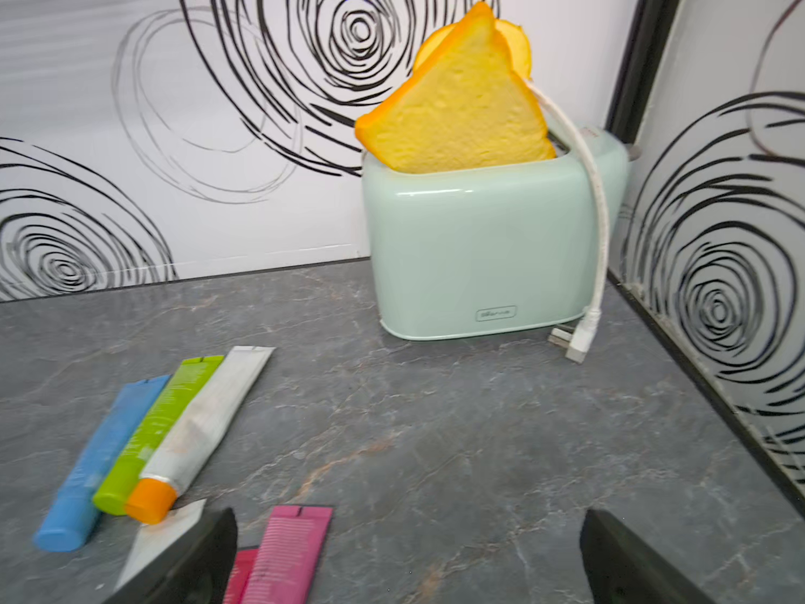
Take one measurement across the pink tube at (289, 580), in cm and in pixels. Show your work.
True size ~ 3.9 cm
Opposite edges: (253, 569), (310, 587)
Size in the image = sqrt((310 - 253)**2 + (587 - 569)**2) = 60 px
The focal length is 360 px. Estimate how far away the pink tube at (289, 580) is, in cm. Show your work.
Depth = focal length * true size / size in the image = 360 * 3.9 / 60 = 23.4 cm
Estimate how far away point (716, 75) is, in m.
0.34
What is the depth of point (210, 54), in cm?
38.4
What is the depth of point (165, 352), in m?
0.41
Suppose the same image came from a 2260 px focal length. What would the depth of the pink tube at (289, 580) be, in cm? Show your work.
Depth = focal length * true size / size in the image = 2260 * 3.9 / 60 = 146.9 cm
